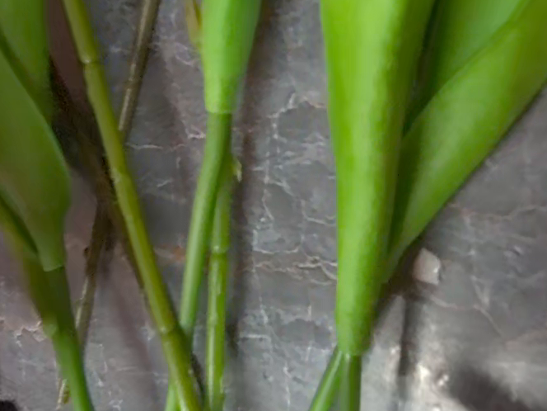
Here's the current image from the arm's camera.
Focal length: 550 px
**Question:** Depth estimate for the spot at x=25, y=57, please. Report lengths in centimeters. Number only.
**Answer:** 17

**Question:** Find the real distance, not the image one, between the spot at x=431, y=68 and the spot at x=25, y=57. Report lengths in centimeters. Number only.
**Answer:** 12

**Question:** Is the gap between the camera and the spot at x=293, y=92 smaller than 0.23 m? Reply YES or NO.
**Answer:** YES

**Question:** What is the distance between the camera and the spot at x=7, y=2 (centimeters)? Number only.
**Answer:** 17

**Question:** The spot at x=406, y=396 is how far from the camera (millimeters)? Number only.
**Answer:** 124

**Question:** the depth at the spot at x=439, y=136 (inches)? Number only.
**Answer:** 4

